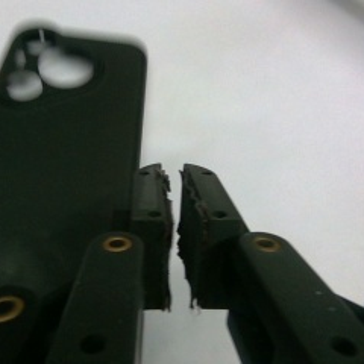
1. what's the real distance point x=125, y=109 to point x=82, y=143
Options: 2.8 centimetres | 5.6 centimetres | 0.7 centimetres | 1.4 centimetres
2.8 centimetres
2. Which object has the greater depth, the black case near x=40, y=166 or point x=298, y=103?
Options: the black case near x=40, y=166 | point x=298, y=103
point x=298, y=103
3. Camera distance of point x=172, y=112?
Options: 34.2 centimetres | 17.4 centimetres
17.4 centimetres
4. Camera distance of point x=91, y=32?
Options: 19.5 centimetres | 41.0 centimetres
19.5 centimetres
